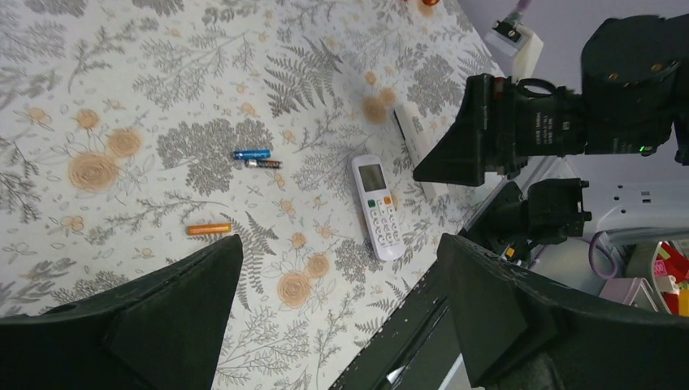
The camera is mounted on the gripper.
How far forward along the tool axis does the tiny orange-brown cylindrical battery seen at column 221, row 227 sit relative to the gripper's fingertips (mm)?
136 millimeters.
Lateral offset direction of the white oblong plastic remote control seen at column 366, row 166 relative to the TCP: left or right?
Right.
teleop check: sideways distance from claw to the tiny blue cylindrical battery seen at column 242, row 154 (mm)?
Left: 119 millimeters.
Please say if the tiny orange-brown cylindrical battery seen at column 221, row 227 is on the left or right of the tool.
Left.
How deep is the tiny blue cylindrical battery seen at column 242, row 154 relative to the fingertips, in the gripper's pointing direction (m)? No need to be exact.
0.22 meters.
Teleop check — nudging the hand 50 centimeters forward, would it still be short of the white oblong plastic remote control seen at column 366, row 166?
No.
